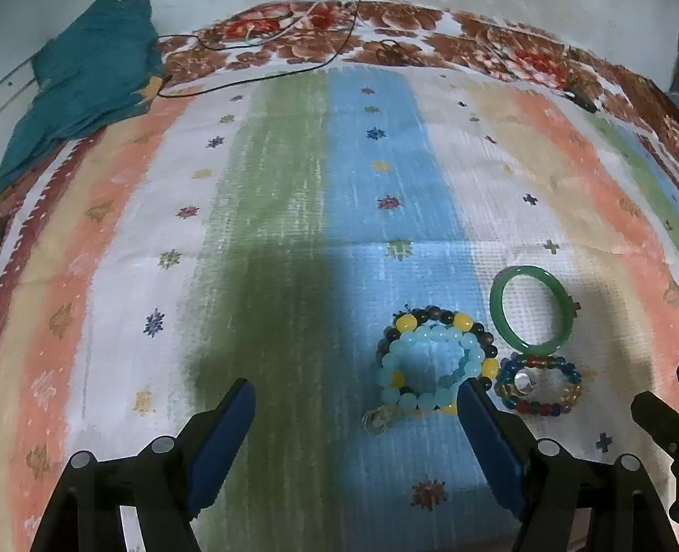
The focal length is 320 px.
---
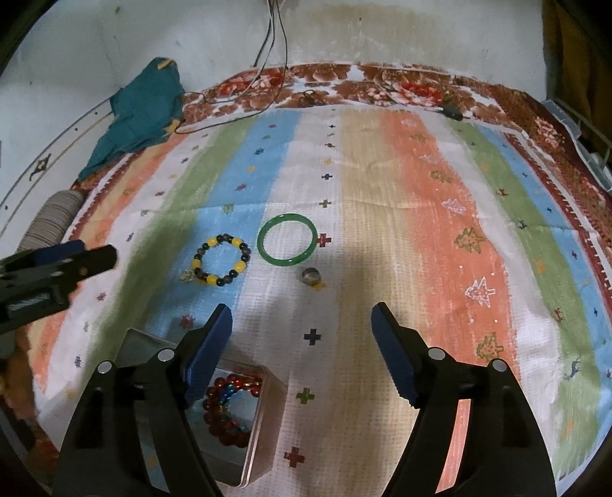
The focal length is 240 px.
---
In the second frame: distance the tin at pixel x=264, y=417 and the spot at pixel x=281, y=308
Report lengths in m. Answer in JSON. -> {"estimate_m": 0.119}
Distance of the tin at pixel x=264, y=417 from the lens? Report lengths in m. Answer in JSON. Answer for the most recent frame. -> {"estimate_m": 0.121}
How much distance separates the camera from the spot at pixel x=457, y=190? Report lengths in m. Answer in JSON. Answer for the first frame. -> {"estimate_m": 0.280}
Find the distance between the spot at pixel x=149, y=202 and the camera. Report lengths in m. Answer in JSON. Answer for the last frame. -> {"estimate_m": 0.381}
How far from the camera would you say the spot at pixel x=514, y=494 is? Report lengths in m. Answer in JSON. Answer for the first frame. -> {"estimate_m": 0.059}
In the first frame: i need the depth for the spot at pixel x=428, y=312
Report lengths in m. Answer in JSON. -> {"estimate_m": 0.213}
